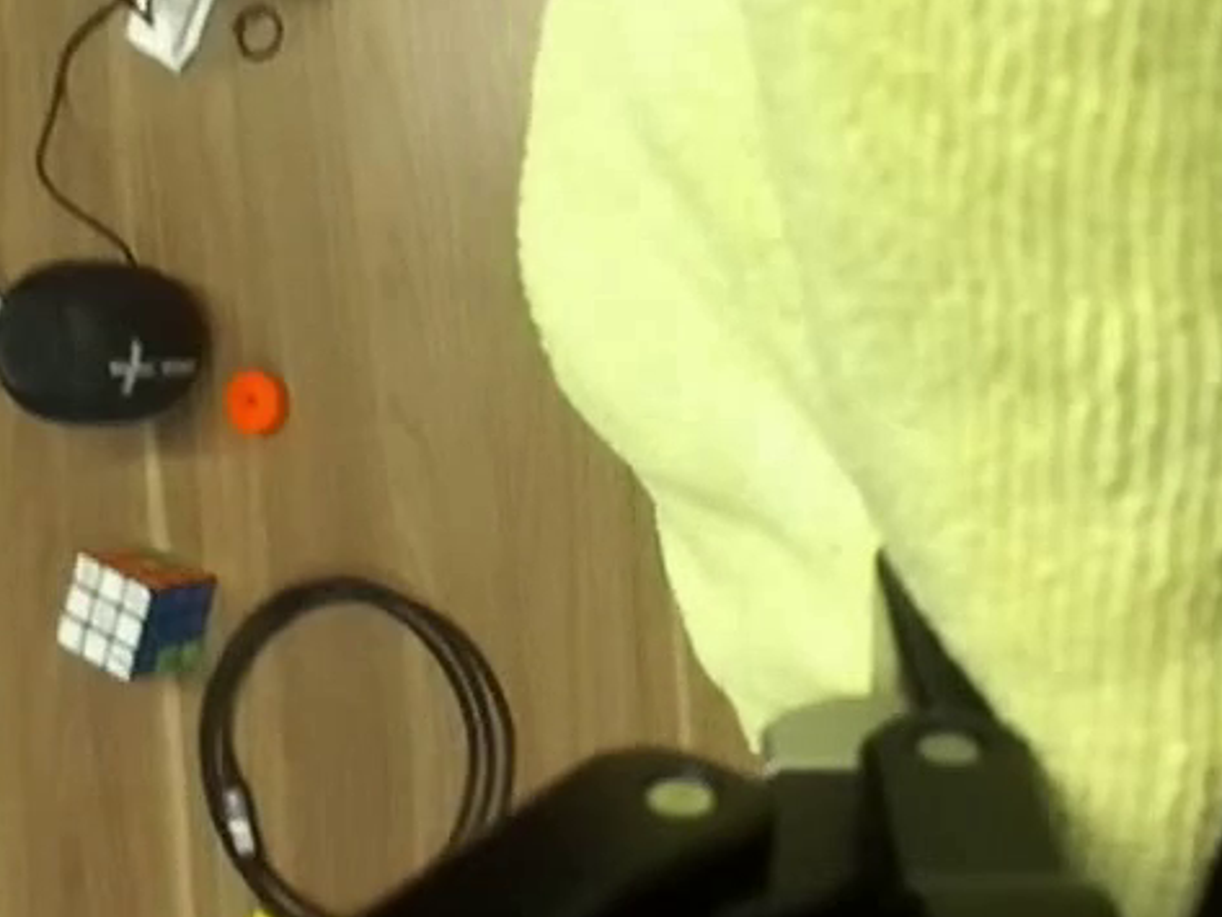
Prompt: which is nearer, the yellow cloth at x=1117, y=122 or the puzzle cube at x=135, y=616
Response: the yellow cloth

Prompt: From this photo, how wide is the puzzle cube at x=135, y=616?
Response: about 0.084 meters

